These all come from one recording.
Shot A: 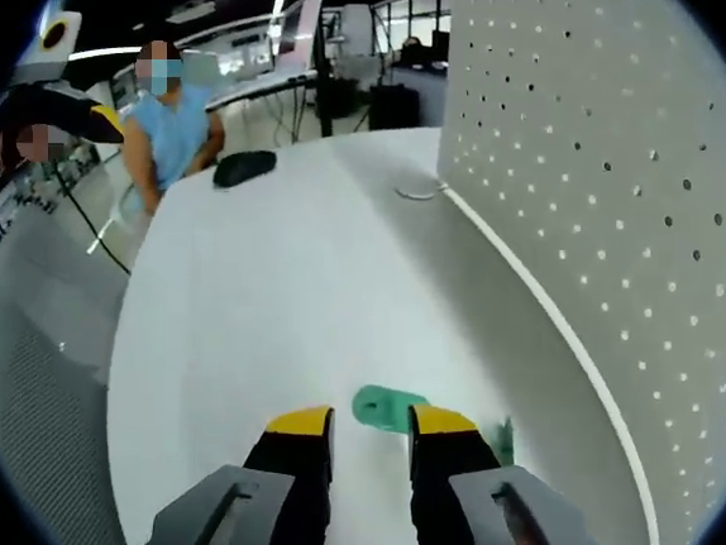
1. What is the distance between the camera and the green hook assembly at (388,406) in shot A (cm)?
13.9 centimeters
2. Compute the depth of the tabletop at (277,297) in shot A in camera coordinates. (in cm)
20.2 centimeters
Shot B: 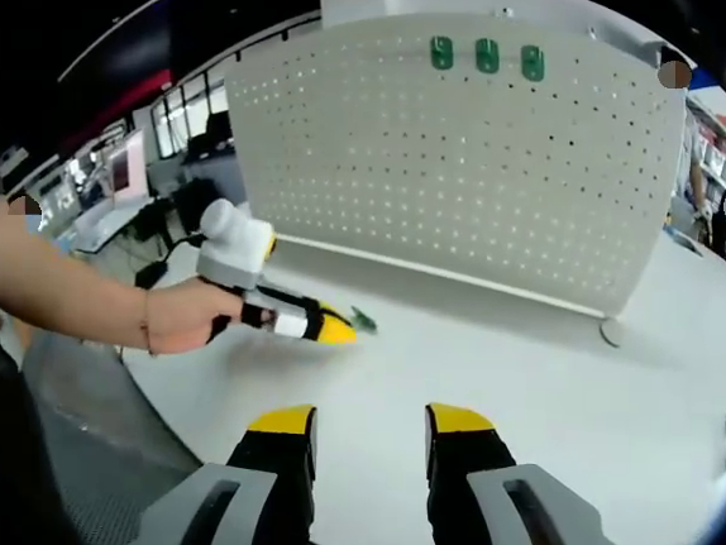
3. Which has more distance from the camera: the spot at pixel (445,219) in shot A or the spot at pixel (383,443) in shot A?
the spot at pixel (445,219) in shot A
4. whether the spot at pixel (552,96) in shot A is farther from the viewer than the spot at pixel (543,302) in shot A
no
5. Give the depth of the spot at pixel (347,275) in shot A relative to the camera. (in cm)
21.5 centimeters
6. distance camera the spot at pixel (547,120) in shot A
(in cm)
13.3 centimeters
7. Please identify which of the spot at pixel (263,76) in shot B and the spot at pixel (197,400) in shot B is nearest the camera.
the spot at pixel (197,400) in shot B
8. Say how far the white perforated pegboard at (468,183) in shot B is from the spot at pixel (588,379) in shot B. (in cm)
29.0 centimeters
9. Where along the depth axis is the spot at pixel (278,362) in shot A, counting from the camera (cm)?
16.6 centimeters
